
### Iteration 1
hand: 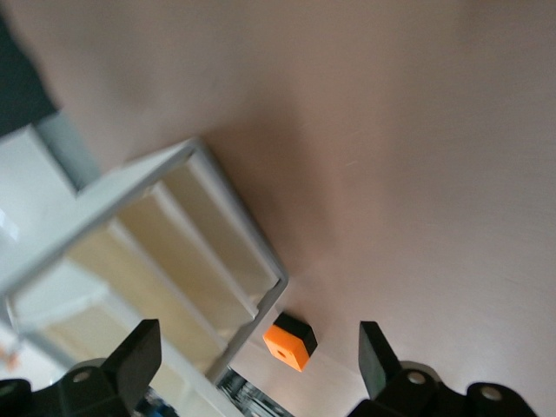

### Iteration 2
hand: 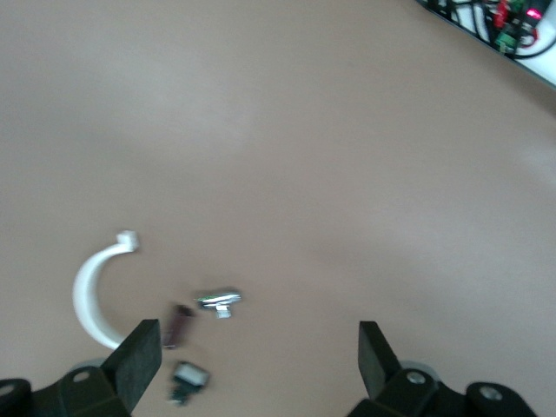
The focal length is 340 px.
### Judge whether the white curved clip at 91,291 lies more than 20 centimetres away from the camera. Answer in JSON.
{"answer": true}

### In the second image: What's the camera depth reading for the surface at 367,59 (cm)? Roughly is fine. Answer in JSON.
{"answer_cm": 47}

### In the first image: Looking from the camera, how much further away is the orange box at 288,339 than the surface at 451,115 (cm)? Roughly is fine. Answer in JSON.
{"answer_cm": 40}

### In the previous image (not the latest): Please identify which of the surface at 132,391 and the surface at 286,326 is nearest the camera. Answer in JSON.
{"answer": "surface at 132,391"}

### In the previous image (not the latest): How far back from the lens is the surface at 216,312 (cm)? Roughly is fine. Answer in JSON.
{"answer_cm": 51}

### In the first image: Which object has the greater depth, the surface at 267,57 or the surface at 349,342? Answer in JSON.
{"answer": "surface at 349,342"}

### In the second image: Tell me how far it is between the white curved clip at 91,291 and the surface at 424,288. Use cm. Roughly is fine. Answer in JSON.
{"answer_cm": 51}

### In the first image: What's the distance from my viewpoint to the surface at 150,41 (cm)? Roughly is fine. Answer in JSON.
{"answer_cm": 39}

